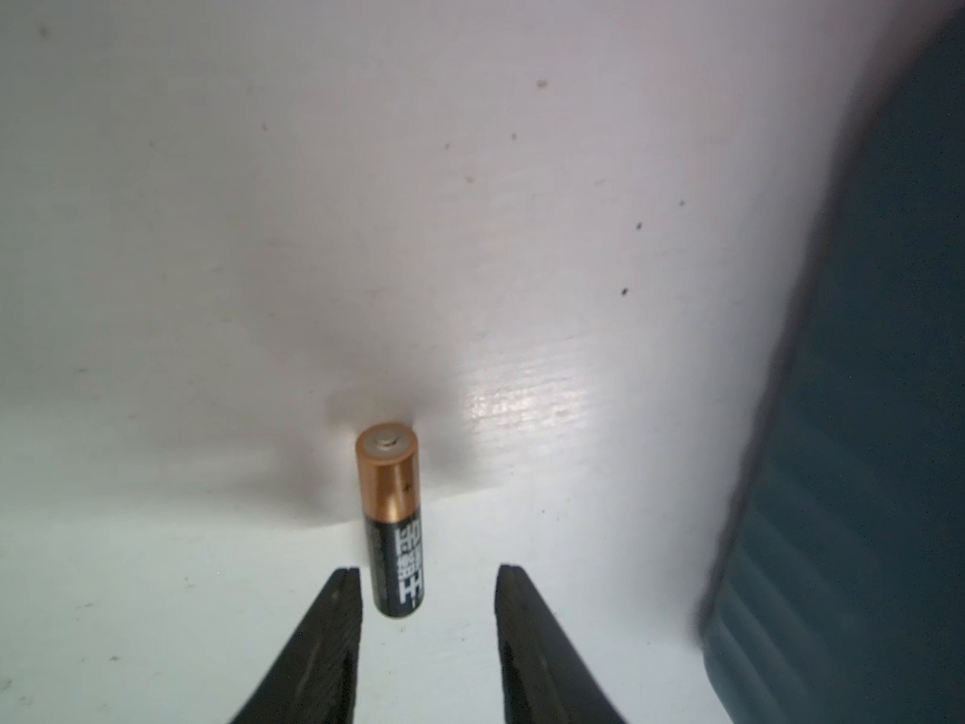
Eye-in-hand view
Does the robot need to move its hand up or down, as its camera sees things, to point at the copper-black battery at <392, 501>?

Up

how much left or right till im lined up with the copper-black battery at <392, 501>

Left by 0.4 inches

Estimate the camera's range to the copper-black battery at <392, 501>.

Approximately 3.5 inches

